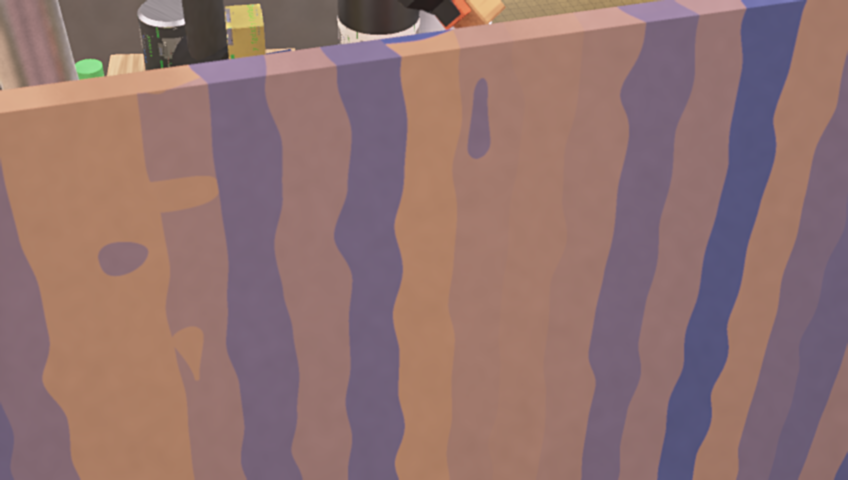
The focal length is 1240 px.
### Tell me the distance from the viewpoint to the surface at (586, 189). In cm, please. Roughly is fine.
72 centimetres

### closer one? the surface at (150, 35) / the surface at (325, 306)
The surface at (325, 306)

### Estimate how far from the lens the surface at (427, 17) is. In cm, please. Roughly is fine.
134 centimetres

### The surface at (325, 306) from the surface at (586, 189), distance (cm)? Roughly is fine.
17 centimetres

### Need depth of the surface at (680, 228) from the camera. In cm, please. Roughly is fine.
76 centimetres

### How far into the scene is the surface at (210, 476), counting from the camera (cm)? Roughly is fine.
77 centimetres

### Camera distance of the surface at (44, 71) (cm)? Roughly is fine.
85 centimetres

